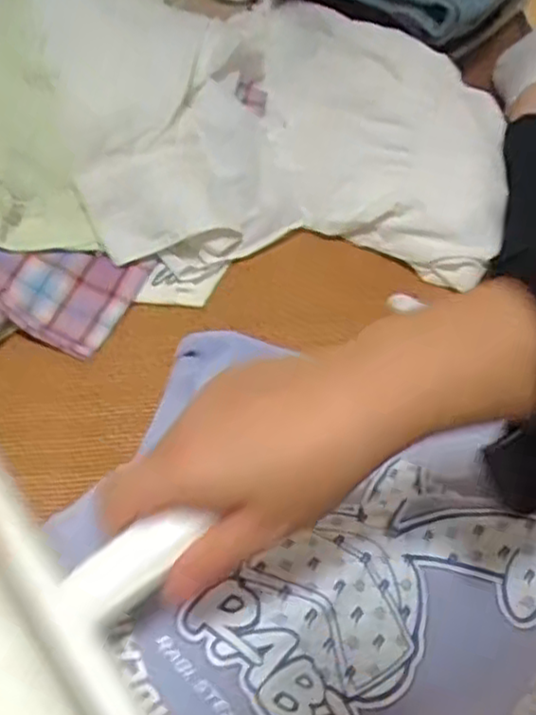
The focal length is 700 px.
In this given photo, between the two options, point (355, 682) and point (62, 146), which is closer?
point (355, 682)

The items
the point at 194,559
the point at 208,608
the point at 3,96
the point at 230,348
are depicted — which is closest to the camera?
the point at 194,559

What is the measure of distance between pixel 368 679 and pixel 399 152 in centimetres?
51.1

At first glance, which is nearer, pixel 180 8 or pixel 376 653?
pixel 376 653

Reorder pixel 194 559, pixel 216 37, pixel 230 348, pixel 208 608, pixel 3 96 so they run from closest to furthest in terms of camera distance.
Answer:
1. pixel 194 559
2. pixel 208 608
3. pixel 230 348
4. pixel 3 96
5. pixel 216 37

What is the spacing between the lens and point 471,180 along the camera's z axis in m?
0.713

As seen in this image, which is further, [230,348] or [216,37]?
[216,37]

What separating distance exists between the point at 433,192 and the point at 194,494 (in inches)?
20.38

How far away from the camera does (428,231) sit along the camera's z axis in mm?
676

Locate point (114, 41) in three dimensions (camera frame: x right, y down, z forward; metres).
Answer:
(-0.150, -0.308, 0.693)

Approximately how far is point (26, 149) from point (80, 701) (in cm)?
53.6

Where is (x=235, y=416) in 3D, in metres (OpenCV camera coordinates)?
(-0.013, 0.024, 0.284)

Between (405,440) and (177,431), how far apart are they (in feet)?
0.299

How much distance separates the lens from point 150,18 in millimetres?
755

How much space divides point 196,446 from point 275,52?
2.133 feet

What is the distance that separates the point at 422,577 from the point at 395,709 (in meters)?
0.070

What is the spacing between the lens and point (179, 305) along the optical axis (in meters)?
0.659

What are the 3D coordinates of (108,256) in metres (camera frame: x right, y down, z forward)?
(-0.152, -0.096, 0.674)

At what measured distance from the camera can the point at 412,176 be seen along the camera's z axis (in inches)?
27.49

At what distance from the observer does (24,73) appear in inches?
26.15

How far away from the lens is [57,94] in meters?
0.656

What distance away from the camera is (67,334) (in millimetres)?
634

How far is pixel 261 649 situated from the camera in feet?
1.096
